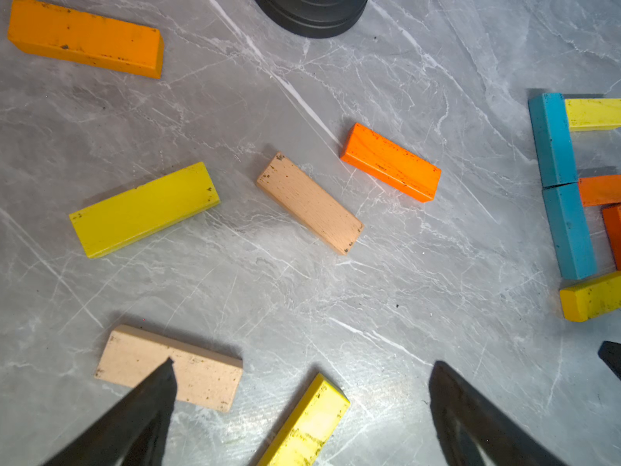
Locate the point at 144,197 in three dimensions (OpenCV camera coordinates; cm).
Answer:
(-11.2, -2.2, 17.5)

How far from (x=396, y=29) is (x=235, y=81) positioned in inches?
6.43

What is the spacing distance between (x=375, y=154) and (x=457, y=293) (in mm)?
145

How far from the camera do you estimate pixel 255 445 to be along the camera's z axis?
0.647 feet

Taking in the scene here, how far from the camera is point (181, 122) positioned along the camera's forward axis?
0.645ft

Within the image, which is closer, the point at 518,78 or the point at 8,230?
the point at 8,230

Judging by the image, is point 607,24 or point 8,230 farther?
point 607,24

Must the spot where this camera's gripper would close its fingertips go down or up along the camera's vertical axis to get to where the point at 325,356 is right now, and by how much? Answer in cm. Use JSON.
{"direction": "down", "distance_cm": 4.5}

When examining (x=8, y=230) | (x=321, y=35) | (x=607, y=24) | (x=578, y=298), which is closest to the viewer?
(x=8, y=230)

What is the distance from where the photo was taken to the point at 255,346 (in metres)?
0.201

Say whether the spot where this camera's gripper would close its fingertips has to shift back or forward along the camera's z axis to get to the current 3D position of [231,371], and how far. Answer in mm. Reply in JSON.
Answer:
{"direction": "forward", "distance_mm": 86}

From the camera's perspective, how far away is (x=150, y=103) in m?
0.192

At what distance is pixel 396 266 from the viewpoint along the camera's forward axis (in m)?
0.234

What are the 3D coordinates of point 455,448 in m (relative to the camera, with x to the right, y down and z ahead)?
(0.046, 0.064, 0.085)

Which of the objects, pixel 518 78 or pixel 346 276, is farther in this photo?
pixel 518 78

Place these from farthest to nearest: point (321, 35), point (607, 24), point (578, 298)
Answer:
point (607, 24)
point (578, 298)
point (321, 35)

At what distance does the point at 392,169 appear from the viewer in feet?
0.733

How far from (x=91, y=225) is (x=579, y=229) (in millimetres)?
430

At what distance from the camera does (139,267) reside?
0.184m

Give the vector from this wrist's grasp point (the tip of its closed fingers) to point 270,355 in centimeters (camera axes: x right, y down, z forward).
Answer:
(-3.0, 4.0, 10.7)

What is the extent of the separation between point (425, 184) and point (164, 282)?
224 millimetres

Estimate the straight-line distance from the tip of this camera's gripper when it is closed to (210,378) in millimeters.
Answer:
115

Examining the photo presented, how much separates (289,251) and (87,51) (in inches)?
7.50

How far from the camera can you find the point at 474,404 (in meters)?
0.077

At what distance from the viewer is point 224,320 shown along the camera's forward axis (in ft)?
0.644

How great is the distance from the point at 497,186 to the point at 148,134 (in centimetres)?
32.1

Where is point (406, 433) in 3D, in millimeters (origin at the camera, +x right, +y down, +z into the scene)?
(82, 160, 227)
